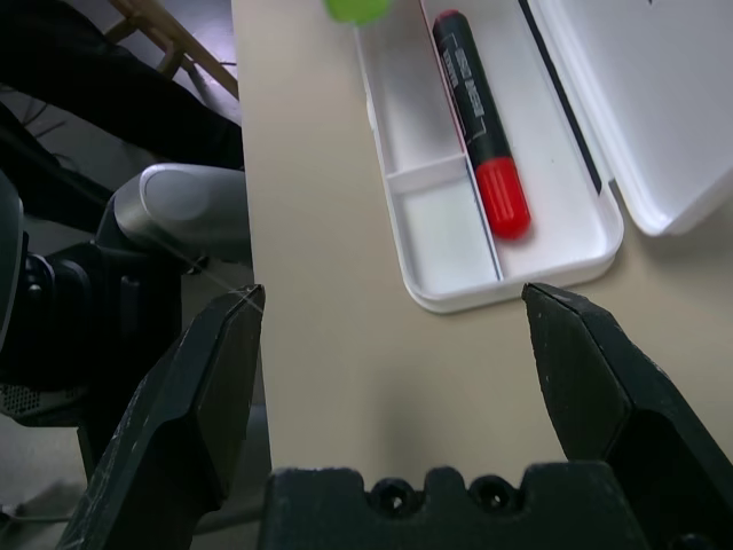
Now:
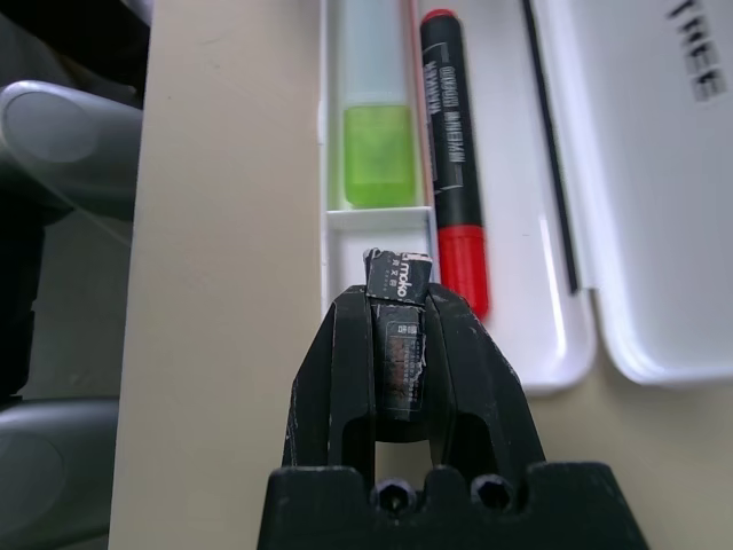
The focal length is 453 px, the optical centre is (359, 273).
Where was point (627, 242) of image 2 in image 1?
[630, 133]
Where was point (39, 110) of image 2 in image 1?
[166, 184]
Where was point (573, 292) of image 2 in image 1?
[599, 192]
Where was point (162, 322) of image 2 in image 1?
[281, 288]
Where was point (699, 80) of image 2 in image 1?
out of view
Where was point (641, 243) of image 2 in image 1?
[639, 129]
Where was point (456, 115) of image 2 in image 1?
[472, 82]
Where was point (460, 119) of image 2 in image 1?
[475, 84]
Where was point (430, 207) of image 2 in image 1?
[464, 154]
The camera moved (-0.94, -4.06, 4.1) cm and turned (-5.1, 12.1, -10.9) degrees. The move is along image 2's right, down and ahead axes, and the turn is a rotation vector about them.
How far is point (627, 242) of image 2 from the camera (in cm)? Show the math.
In image 1: (630, 133)
Lens distortion: small
Corrected for the turn = (630, 133) rotated by (5.1, -12.1, 10.9) degrees = (541, 146)
Disparity in y = 146 − 242 = -96 px
Pixels from centre = 146 − 273 = -127 px
Depth = (focal length × move down − pixels from centre × move ahead) / disparity = (453 × (-4.06) − (-127) × 4.1) / (-96) = (-1839.18 − (-520.7)) / (-96) = -1318.48 / (-96) = 13.7 cm
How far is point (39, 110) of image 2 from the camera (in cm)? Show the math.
In image 1: (166, 184)
Lens distortion: small
Corrected for the turn = (166, 184) rotated by (5.1, -12.1, 10.9) degrees = (62, 77)
Disparity in y = 77 − 110 = -33 px
Pixels from centre = 77 − 273 = -196 px
Depth = (focal length × move down − pixels from centre × move ahead) / disparity = (453 × (-4.06) − (-196) × 4.1) / (-33) = (-1839.18 − (-803.6)) / (-33) = -1035.58 / (-33) = 31.4 cm
